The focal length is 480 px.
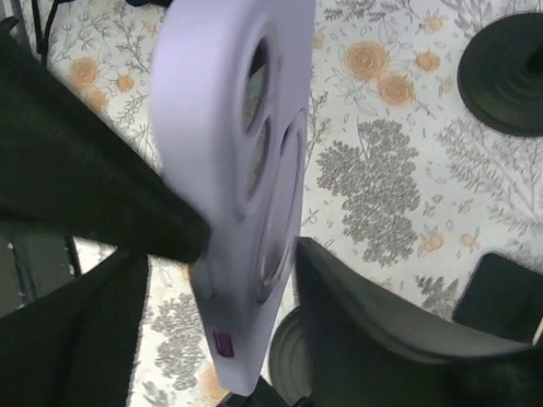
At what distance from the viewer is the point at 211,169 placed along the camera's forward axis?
0.075 m

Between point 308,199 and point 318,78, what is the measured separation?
0.392 ft

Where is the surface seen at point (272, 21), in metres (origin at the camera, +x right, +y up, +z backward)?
(0.000, 0.030, -0.078)

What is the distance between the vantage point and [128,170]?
7.4 cm

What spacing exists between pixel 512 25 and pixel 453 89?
0.069 m

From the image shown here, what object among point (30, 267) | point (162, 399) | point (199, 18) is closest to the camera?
point (199, 18)

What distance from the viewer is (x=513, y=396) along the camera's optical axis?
0.143 feet

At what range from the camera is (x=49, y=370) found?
0.061 m

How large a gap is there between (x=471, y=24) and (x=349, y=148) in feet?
0.520

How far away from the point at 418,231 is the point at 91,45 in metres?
0.395

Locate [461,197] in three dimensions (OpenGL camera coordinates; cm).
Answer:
(16.0, 0.6, -42.1)

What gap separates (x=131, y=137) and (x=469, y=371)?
47.0 cm

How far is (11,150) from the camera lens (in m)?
0.070

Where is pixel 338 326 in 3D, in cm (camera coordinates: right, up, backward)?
(1.2, -2.3, -9.1)

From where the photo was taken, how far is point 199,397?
1.394 ft

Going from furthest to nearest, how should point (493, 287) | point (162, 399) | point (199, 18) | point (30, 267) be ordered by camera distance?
point (30, 267)
point (162, 399)
point (493, 287)
point (199, 18)

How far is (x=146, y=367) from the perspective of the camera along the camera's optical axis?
43.7cm

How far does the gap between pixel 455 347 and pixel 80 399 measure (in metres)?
0.058

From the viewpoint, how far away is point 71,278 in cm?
46.3

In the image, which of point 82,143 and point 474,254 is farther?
point 474,254

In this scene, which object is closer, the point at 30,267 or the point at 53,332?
the point at 53,332

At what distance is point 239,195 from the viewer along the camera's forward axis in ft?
0.278

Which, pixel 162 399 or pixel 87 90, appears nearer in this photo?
pixel 162 399
